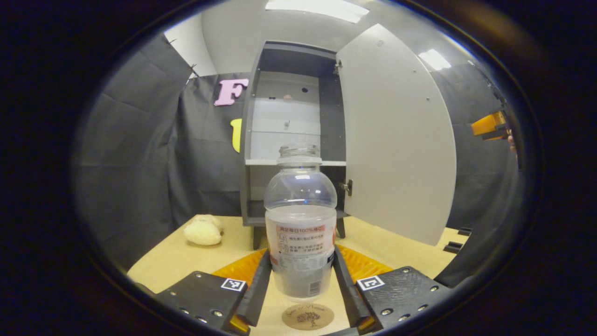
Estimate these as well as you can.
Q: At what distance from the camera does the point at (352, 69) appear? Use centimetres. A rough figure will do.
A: approx. 43 cm
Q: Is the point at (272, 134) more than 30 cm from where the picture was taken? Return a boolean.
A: true
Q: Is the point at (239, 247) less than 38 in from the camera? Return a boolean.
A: true
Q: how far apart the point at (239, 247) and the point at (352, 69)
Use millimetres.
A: approx. 869 mm
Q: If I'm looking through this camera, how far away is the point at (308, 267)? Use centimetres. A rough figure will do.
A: approx. 10 cm
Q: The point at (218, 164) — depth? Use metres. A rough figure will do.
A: approx. 0.92 m
